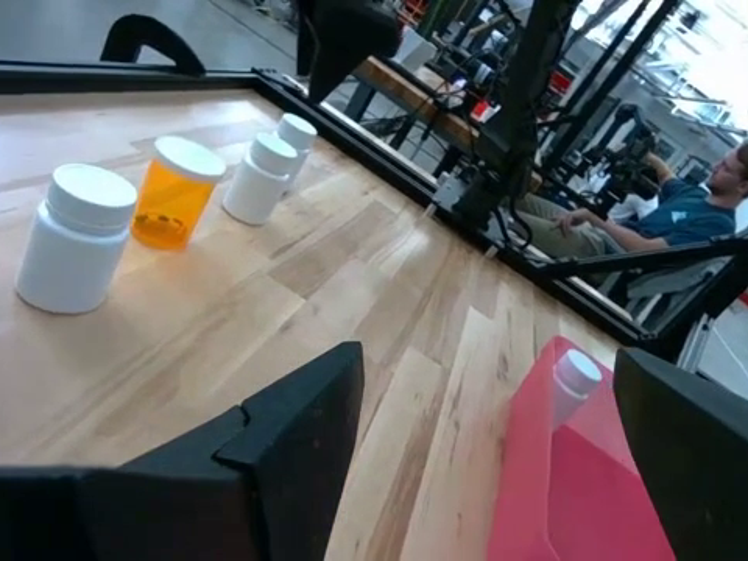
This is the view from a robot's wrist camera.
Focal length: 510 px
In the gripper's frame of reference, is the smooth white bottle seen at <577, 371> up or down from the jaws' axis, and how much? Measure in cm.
down: 15.2
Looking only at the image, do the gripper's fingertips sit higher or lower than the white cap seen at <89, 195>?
lower
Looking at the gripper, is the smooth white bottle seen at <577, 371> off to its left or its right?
right
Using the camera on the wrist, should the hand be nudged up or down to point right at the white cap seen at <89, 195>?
up
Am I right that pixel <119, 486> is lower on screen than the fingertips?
yes
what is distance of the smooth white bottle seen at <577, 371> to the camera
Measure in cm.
41.1
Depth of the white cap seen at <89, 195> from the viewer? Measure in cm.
23.6
